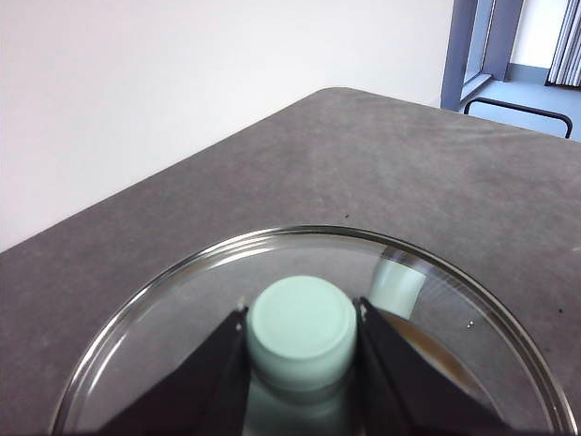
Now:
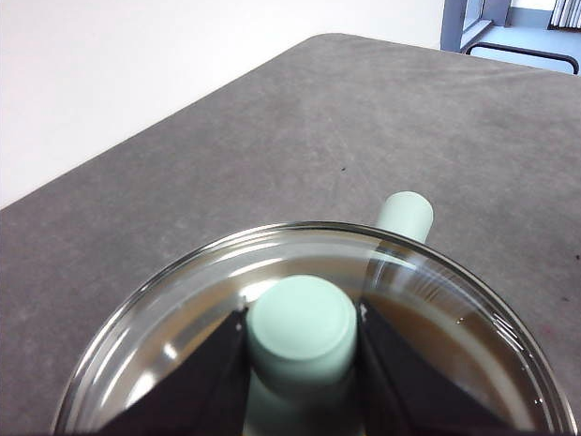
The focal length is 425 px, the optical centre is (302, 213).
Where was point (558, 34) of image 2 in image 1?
[554, 91]
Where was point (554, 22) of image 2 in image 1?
[551, 80]
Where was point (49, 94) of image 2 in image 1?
[81, 136]
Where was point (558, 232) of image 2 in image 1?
[543, 285]
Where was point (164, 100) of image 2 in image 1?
[183, 144]
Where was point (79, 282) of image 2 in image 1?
[98, 312]
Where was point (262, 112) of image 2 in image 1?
[273, 158]
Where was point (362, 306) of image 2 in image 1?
on the gripper
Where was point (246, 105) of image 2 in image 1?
[259, 151]
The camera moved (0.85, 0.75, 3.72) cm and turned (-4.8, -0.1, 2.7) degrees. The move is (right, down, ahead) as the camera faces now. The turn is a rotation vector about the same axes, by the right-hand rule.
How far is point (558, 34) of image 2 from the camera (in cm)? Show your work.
Same point in image 1: (554, 91)
Lens distortion: small
With the camera's turn undone = (554, 91) rotated by (4.8, 0.1, -2.7) degrees = (555, 39)
Parallax in y = 39 − 34 = 5 px, too small to triangulate
Depth by eye ≈ 265.9 cm
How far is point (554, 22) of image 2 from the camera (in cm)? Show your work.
Same point in image 1: (551, 80)
Lens distortion: small
With the camera's turn undone = (551, 80) rotated by (4.8, 0.1, -2.7) degrees = (552, 27)
Parallax in y = 27 − 22 = 5 px, too small to triangulate
Depth by eye ≈ 267.7 cm
